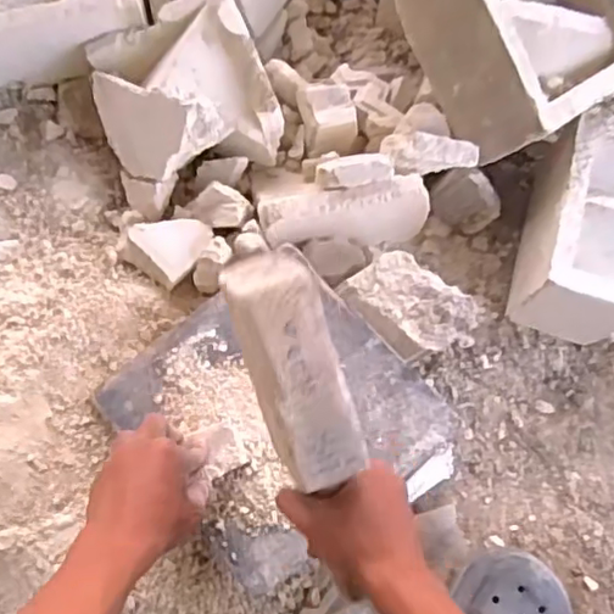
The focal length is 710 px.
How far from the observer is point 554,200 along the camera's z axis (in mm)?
753

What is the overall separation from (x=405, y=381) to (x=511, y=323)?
0.187 meters

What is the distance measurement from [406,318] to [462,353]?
11.8 centimetres

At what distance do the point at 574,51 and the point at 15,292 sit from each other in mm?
596

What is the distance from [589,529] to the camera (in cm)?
70.0

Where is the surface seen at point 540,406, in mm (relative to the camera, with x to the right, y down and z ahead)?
(242, 108, 756)

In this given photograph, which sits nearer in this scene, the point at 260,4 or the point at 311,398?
the point at 311,398

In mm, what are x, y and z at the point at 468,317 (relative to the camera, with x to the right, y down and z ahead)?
(149, 14, 683)

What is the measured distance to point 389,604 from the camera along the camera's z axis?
0.431 meters

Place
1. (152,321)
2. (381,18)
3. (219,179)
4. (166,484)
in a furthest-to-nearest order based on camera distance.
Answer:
(381,18) > (219,179) > (152,321) > (166,484)

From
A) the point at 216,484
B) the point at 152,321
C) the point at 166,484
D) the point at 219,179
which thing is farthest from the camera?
the point at 219,179

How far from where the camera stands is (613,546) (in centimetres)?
69.3

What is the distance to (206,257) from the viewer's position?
0.711 m

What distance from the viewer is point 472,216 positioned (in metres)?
0.789

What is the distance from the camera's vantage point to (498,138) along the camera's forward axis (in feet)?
2.460

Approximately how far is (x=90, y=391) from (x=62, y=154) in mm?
299

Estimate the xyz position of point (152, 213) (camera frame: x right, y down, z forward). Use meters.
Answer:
(-0.164, -0.094, 0.764)

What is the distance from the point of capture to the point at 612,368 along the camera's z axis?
0.777 meters

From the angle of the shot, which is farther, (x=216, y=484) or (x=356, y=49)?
(x=356, y=49)

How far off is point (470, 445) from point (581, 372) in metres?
0.149

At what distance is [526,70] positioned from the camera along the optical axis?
2.361 ft

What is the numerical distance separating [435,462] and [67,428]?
0.352 metres

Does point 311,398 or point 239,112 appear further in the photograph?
point 239,112
